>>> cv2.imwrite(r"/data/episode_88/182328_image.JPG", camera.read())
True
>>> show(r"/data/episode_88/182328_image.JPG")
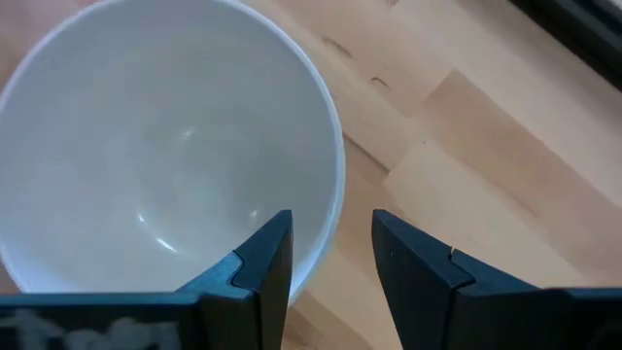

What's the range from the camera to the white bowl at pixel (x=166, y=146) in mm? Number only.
190
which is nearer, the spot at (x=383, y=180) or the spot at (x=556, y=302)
spot at (x=556, y=302)
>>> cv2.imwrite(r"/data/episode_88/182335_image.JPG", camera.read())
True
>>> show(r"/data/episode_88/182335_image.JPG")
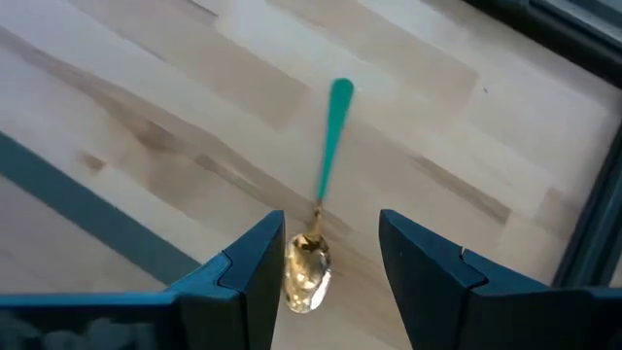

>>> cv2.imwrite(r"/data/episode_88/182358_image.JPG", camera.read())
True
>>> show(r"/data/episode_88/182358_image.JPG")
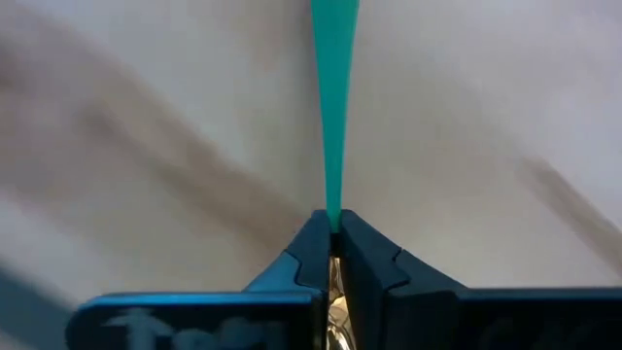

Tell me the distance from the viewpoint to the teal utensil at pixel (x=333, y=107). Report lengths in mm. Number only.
99
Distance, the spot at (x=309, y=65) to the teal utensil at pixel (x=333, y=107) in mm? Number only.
21
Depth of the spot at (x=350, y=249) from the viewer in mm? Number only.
84
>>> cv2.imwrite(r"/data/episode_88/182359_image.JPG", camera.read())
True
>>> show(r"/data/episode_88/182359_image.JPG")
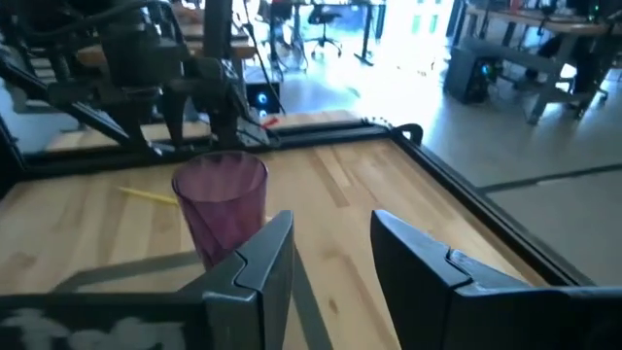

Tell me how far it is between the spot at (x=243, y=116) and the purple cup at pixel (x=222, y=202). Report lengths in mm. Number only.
355
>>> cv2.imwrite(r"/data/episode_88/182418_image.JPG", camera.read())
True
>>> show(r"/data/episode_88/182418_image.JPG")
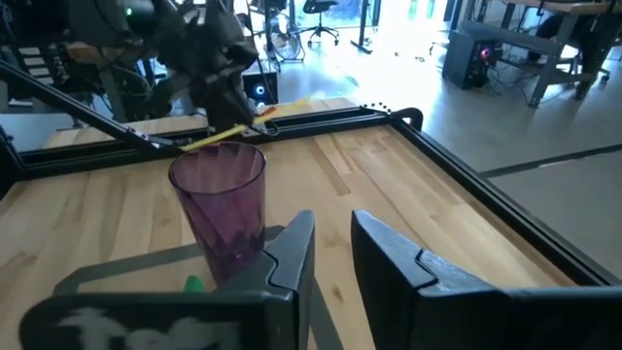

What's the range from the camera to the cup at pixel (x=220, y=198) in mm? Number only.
270
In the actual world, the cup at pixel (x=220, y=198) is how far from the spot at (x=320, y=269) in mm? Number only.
179
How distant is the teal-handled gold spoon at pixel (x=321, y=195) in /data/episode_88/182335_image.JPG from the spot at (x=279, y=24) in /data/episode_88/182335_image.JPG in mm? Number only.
143
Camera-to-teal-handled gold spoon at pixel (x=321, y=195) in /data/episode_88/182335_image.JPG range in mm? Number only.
231
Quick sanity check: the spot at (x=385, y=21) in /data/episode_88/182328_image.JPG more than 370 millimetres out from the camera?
No
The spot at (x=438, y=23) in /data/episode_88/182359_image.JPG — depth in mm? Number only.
4569
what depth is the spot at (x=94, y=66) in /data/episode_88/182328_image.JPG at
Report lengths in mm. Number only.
150
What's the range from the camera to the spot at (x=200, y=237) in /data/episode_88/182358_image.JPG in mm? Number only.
116
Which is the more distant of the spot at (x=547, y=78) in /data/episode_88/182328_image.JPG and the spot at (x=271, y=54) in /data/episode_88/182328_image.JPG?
spot at (x=547, y=78) in /data/episode_88/182328_image.JPG
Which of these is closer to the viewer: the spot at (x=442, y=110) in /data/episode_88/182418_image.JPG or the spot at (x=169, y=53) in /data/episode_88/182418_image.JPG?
spot at (x=169, y=53) in /data/episode_88/182418_image.JPG
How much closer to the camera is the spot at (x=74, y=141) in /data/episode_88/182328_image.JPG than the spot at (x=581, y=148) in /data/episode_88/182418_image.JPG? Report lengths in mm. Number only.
2071
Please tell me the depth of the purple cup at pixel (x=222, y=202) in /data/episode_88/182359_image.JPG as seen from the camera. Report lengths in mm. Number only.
272
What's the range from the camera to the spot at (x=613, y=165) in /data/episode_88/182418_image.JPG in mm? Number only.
2047
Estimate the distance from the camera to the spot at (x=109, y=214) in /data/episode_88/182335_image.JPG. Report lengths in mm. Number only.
223
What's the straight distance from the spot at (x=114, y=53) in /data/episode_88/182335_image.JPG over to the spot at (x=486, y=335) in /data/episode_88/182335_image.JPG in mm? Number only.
291
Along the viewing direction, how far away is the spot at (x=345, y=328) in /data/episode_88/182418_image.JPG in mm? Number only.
329
